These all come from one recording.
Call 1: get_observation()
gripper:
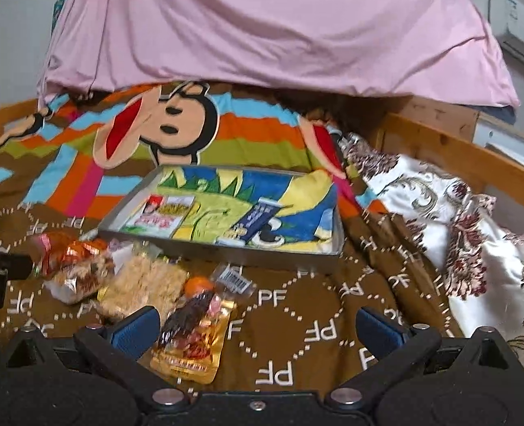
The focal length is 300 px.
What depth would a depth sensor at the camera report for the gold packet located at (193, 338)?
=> About 27.2 cm.
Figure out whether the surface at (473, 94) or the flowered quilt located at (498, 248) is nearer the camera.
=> The flowered quilt located at (498, 248).
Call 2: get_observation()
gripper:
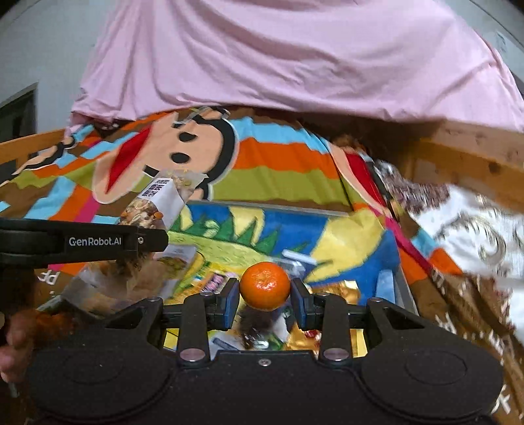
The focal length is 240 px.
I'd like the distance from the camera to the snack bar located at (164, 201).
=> About 20.3 cm.
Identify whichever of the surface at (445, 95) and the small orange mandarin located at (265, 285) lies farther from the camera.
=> The surface at (445, 95).
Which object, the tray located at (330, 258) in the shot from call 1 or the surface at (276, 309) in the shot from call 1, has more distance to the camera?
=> The tray located at (330, 258) in the shot from call 1.
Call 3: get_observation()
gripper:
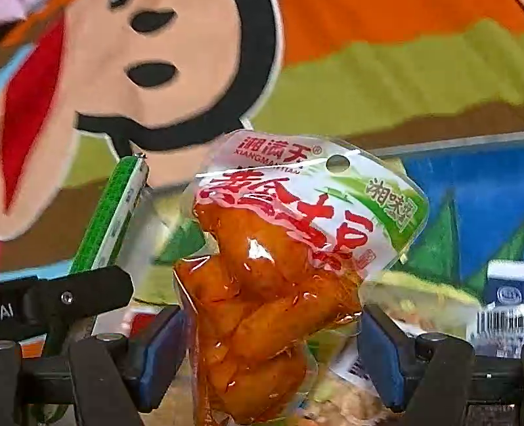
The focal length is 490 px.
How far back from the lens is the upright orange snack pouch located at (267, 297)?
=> About 13.2 cm.
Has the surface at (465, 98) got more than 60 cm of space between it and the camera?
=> No.
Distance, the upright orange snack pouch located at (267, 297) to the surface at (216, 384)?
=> About 2.8 cm.
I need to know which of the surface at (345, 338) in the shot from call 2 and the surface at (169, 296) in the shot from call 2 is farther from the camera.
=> The surface at (169, 296) in the shot from call 2.
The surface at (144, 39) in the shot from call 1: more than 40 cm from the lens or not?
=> Yes.
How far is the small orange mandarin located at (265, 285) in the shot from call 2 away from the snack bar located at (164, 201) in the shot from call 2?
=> About 12.5 cm.
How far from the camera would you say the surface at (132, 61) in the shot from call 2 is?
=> About 66.3 cm.
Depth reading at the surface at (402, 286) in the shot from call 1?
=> About 32.1 cm.
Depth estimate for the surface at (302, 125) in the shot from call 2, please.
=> About 62.6 cm.
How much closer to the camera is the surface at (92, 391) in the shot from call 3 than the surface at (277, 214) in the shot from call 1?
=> 45.2 cm.
